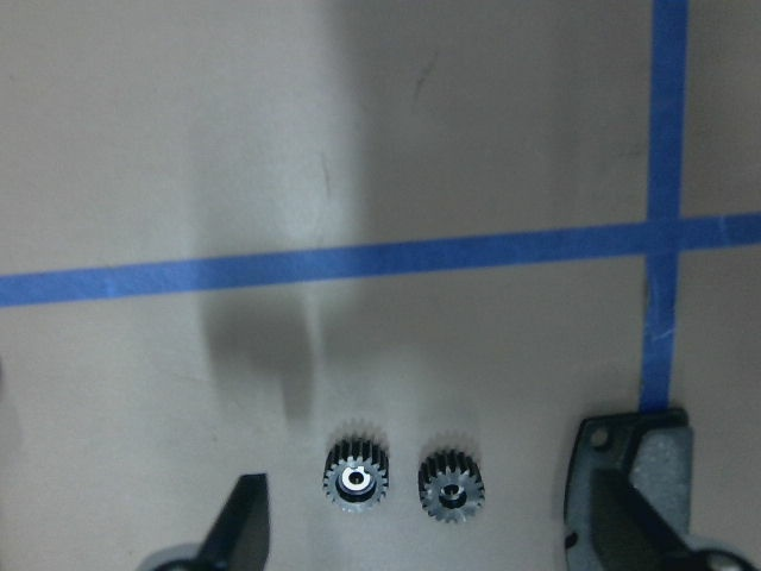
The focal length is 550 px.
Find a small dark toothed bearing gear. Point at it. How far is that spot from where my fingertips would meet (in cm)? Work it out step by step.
Where the fingertips would meet: at (426, 485), depth ≈ 16.0 cm
Small dark toothed bearing gear: at (354, 481), depth ≈ 18.5 cm
Forward = object depth - fingertip depth = 18.5 - 16.0 = 2.5 cm
Right of the fingertips ≈ -2.2 cm
Down from the fingertips ≈ 0.7 cm
Total distance = √(forward² + right² + down²) = √(2.5² + (-2.2)² + 0.7²) = 3.4 cm
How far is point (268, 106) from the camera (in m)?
0.158
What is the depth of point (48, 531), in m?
0.193
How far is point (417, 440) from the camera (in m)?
0.187
